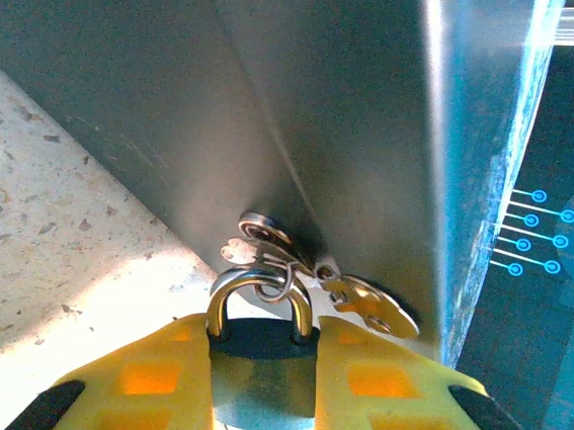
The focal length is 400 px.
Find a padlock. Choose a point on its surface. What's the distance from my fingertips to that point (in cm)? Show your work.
Where the fingertips would meet: at (264, 339), depth ≈ 9.3 cm
Padlock: at (262, 357), depth ≈ 7.3 cm
Ahead = object depth - fingertip depth = 7.3 - 9.3 = -2.0 cm
Right of the fingertips ≈ -0.1 cm
Down from the fingertips ≈ -0.4 cm
Total distance = sqrt(ahead^2 + right^2 + down^2) = sqrt((-2.0)^2 + (-0.1)^2 + (-0.4)^2) = 2.0 cm
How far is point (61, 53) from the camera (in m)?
0.06
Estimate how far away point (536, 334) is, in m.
0.52
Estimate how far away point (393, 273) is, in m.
0.07
